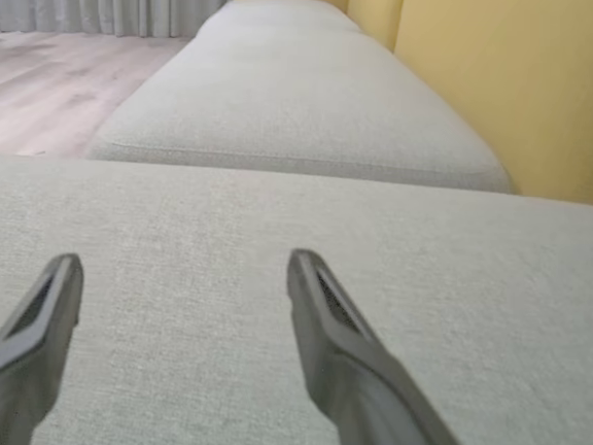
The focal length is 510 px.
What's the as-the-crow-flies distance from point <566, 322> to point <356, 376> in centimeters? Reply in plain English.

The actual distance between point <566, 322> and point <356, 376> is close to 27.8 centimeters.

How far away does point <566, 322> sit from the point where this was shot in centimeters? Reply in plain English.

From the viewpoint of this photo, point <566, 322> is 31.9 centimeters away.

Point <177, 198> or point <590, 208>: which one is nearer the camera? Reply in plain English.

Comparing point <177, 198> and point <590, 208>, the smaller distance from the camera belongs to point <177, 198>.

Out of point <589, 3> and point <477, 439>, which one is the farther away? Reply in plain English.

Of the pair point <589, 3> and point <477, 439>, the one farther out is point <589, 3>.

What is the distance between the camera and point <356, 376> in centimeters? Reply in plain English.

The camera sees point <356, 376> at a depth of 8.0 centimeters.

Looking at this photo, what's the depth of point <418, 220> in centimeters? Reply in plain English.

Point <418, 220> appears at a camera distance of 41.3 centimeters.

